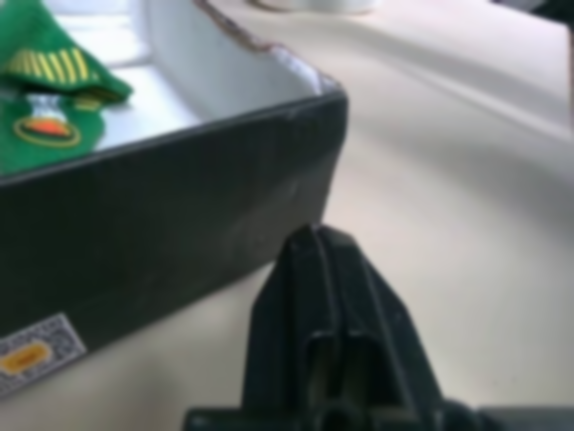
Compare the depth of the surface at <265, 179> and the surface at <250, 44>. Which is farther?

the surface at <250, 44>

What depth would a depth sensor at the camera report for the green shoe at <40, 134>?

approx. 149 millimeters

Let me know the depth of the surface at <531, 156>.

approx. 232 millimeters

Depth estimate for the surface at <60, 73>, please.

approx. 168 millimeters

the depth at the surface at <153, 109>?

approx. 192 millimeters

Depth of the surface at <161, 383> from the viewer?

approx. 106 millimeters

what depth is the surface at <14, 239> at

approx. 69 millimeters

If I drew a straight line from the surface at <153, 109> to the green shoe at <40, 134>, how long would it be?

approx. 58 millimeters

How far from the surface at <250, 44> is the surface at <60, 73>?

approx. 102 millimeters

